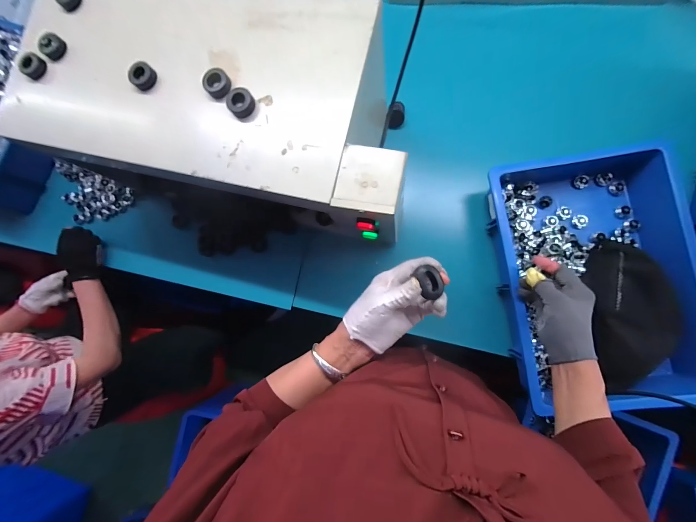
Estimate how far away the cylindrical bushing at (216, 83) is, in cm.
42.4
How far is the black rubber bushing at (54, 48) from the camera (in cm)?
47.7
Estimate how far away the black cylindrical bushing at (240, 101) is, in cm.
41.4
